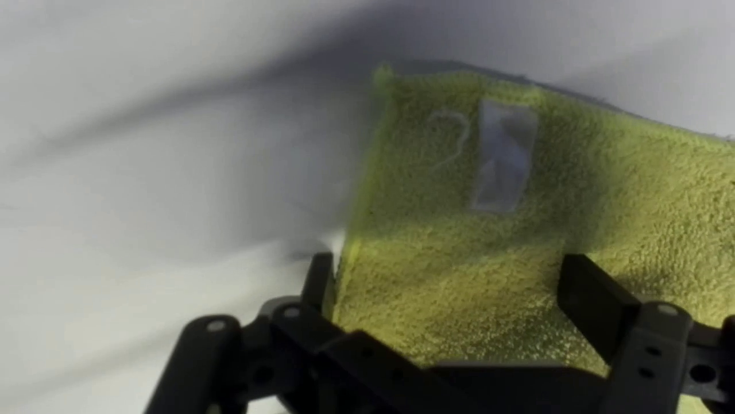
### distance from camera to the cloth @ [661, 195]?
153 mm from the camera.

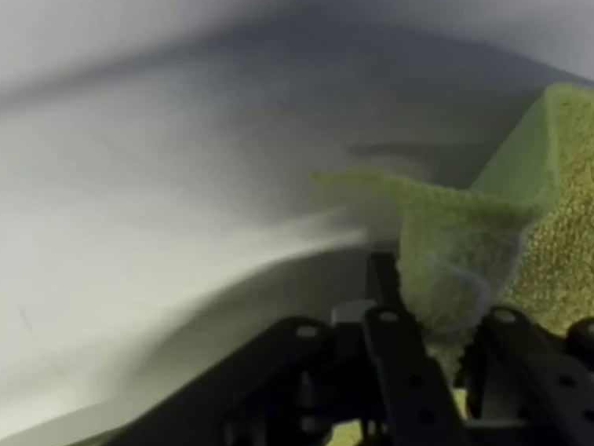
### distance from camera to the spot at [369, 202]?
174 mm from the camera.

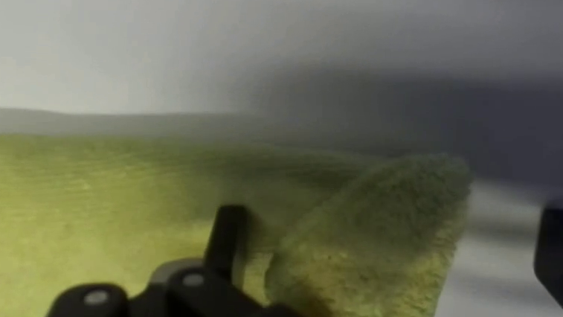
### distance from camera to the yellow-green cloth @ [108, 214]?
165 mm from the camera.

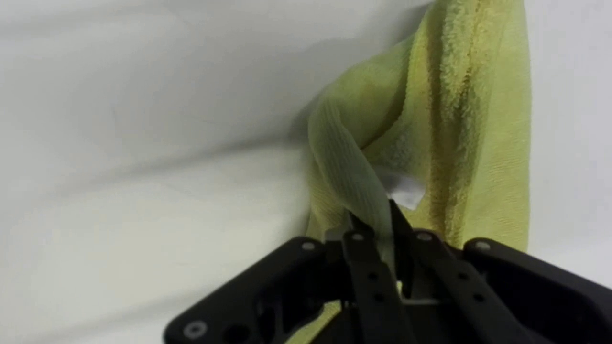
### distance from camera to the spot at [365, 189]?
152 mm from the camera.

